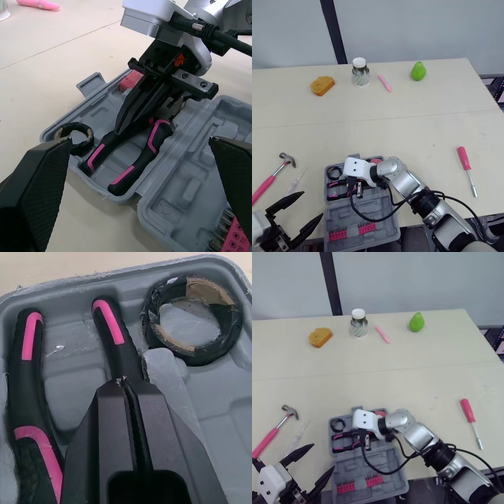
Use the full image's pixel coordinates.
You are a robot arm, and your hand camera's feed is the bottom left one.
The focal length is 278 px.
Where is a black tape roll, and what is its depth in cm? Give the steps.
Location: (190, 322)
Endpoints: (146, 298), (235, 340)
Span in pixels = √((235 - 146)² + (340 - 298)²) = 98 px
Physical span ≈ 4.4 cm
Distance from the camera = focal length × physical span / span in pixels = 278 × 4.4 / 98 = 12.5 cm
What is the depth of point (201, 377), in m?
0.117
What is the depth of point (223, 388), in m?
0.114
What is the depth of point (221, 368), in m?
0.118
